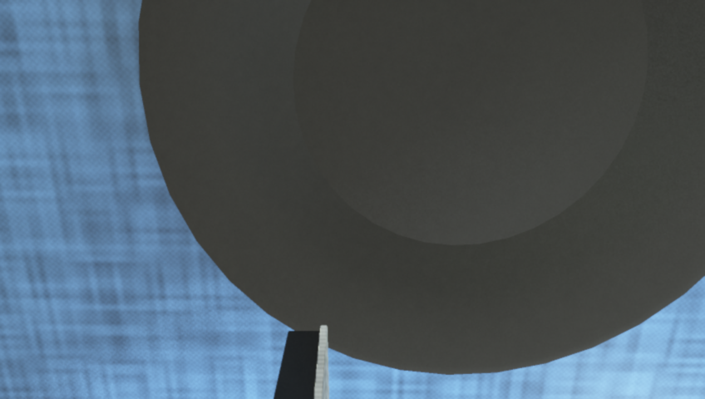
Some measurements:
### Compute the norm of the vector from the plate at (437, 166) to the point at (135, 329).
5 inches

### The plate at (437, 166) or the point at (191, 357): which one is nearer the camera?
the plate at (437, 166)

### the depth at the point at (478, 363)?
8 inches

